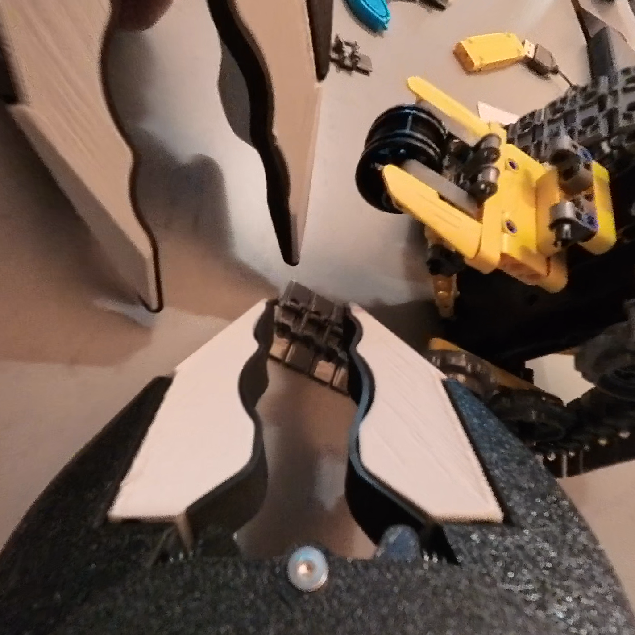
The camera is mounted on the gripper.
Between point 314,294 and point 225,388, the one more in the foreground is point 225,388.
From the viewpoint of this photo, point 93,213 is 10.7 centimetres away.
The range from the camera to point 166,383 is 9.1 centimetres.
In this image, the depth of point 367,126 is roughly 22.9 centimetres.
The distance between the camera and point 77,511 comes out to 6.1 centimetres.
The distance separating point 430,251 and point 166,383 is roughly 11.1 centimetres.
Point 430,251 appears at a camera distance of 14.8 centimetres.
